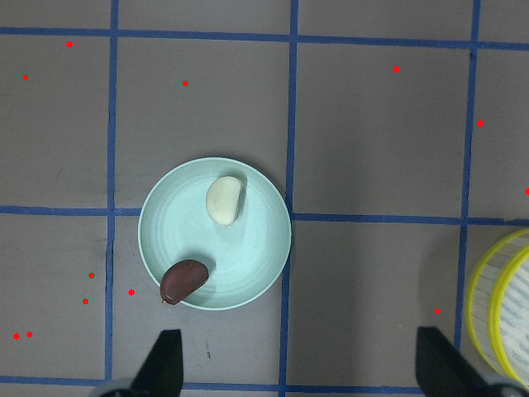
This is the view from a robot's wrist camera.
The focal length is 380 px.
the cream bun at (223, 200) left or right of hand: Left.
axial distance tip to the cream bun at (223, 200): 32.7 cm.
